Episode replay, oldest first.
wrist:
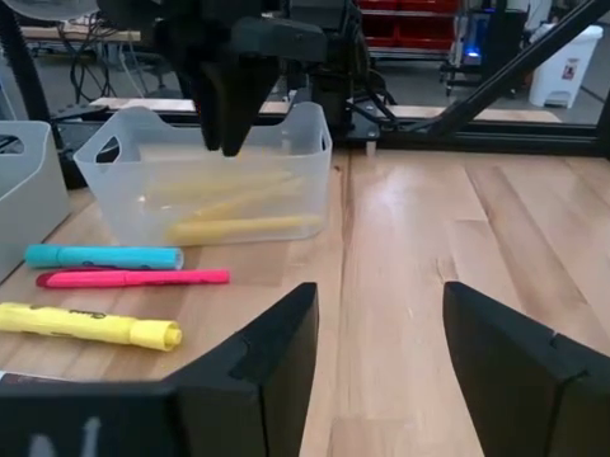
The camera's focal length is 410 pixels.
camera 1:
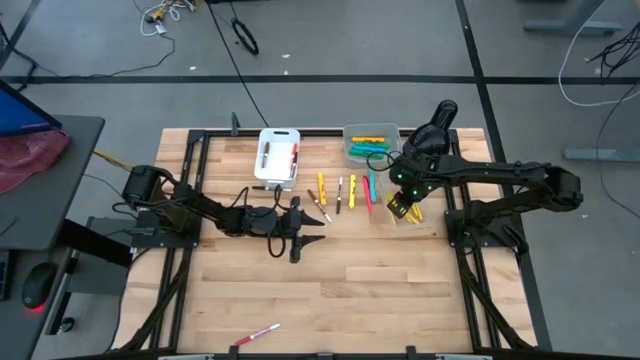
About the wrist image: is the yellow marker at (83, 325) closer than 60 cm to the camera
Yep

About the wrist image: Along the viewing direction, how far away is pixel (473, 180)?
44.7 cm

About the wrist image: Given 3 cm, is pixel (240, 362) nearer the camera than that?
Nope

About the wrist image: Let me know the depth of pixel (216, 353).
6.9 cm

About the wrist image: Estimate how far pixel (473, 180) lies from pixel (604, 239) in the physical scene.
14.4 cm

